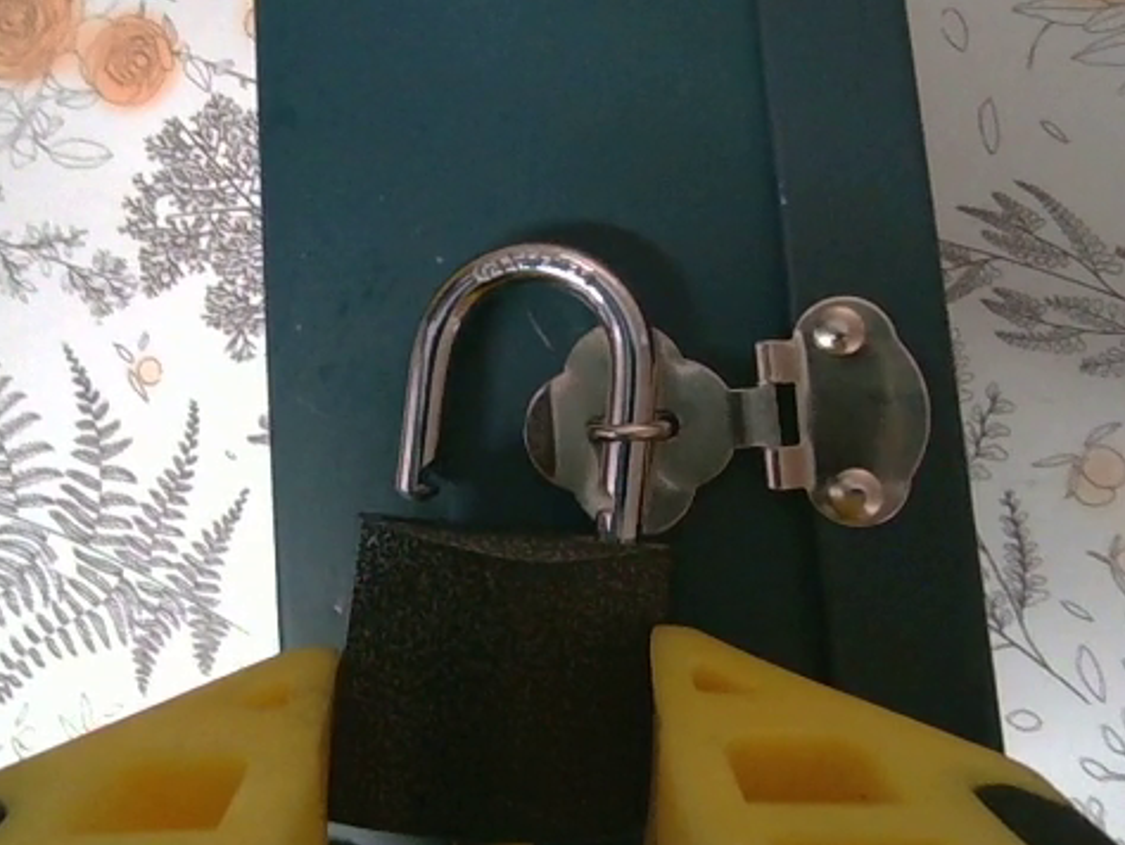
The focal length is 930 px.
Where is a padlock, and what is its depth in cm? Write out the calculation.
Location: (494, 715)
Edge pixels: (362, 526), (669, 561)
Apparent span = sqrt((669 - 362)**2 + (561 - 526)**2) = 309 px
Physical span ~ 3.0 cm
Distance from the camera = focal length * physical span / apparent span = 930 * 3.0 / 309 = 9.0 cm
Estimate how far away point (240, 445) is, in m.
0.245
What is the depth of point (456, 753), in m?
0.086
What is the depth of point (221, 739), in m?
0.072
